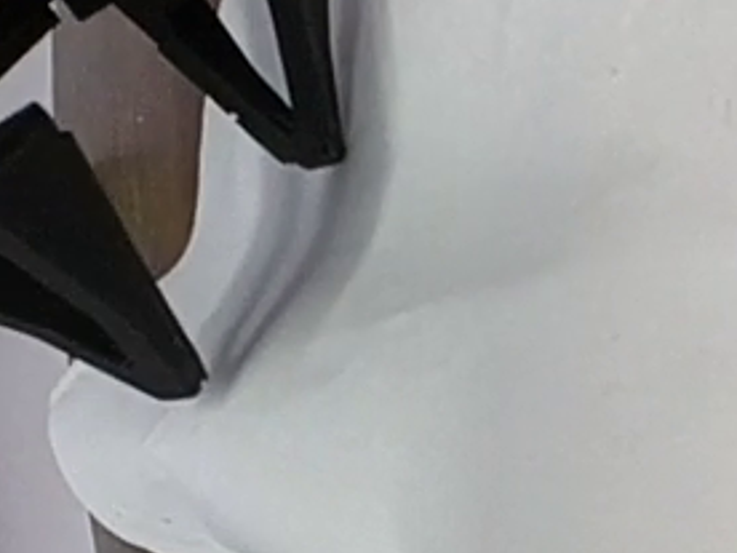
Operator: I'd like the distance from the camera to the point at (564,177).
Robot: 156 mm.
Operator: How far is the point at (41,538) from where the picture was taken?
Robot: 685 mm.
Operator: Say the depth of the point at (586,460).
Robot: 143 mm.
